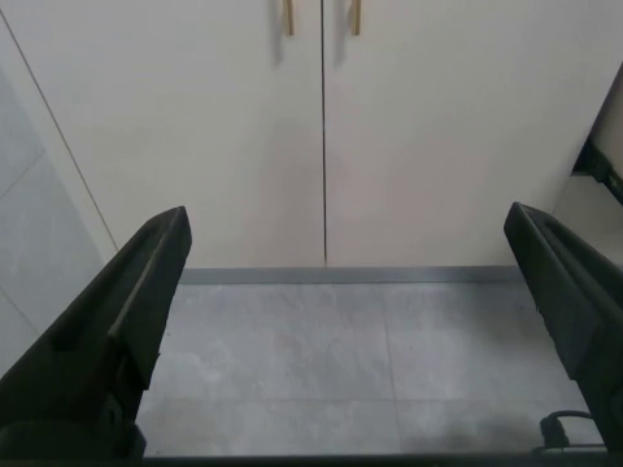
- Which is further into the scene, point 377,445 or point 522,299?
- point 522,299
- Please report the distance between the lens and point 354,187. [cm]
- about 75 centimetres
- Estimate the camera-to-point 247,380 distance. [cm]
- about 84 centimetres
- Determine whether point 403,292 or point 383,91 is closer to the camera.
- point 383,91
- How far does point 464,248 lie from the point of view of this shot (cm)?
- about 85 centimetres
